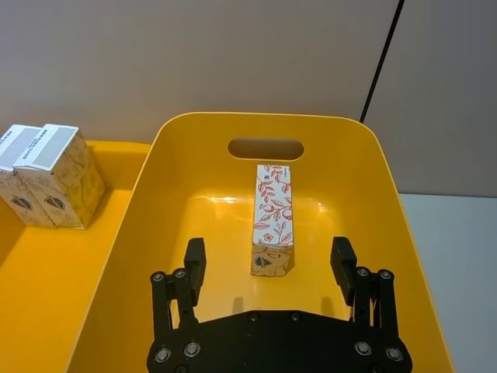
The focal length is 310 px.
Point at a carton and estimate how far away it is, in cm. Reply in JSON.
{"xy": [273, 211], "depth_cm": 28.8}
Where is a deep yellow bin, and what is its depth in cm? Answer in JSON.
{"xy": [194, 190], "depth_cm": 36.9}
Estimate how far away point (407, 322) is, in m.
0.201
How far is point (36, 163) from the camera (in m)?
0.270
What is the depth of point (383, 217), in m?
0.253
